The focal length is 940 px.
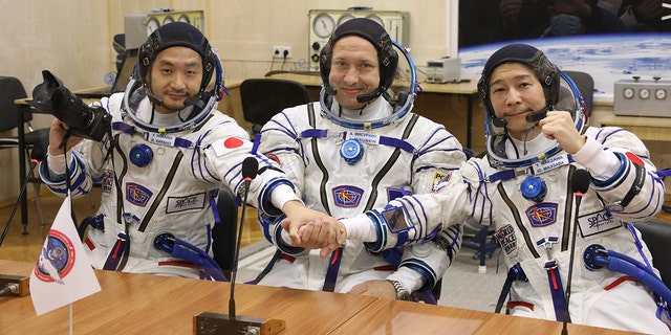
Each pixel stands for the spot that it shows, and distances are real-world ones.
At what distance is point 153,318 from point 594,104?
14.2 feet

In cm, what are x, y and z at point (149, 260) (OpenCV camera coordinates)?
(-55, 27, 277)

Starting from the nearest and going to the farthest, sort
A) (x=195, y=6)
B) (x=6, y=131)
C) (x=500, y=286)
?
1. (x=500, y=286)
2. (x=6, y=131)
3. (x=195, y=6)

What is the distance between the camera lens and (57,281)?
1902 mm

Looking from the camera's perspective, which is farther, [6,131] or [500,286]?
[6,131]

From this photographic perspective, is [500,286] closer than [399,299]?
No

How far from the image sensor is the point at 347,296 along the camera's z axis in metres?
2.18

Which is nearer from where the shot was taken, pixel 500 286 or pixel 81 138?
pixel 81 138

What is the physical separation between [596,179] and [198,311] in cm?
98

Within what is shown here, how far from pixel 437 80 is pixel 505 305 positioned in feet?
12.2

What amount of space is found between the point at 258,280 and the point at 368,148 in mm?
497

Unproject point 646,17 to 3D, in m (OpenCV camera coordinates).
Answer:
(2.01, -0.97, 6.10)

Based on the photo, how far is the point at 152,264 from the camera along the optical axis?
2.74 meters

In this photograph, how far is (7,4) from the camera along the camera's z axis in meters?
5.93

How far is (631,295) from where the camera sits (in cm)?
232

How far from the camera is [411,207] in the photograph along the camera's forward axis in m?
2.50

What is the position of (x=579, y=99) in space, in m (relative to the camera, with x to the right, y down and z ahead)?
(0.64, -0.18, 2.49)

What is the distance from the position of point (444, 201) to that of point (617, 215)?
449 millimetres

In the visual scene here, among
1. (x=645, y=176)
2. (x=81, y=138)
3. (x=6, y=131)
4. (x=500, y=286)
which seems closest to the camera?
(x=645, y=176)

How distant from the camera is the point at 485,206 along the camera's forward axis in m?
2.53

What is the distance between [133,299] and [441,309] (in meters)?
0.71

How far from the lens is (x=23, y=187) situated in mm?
2428

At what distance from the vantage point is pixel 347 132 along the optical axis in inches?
108
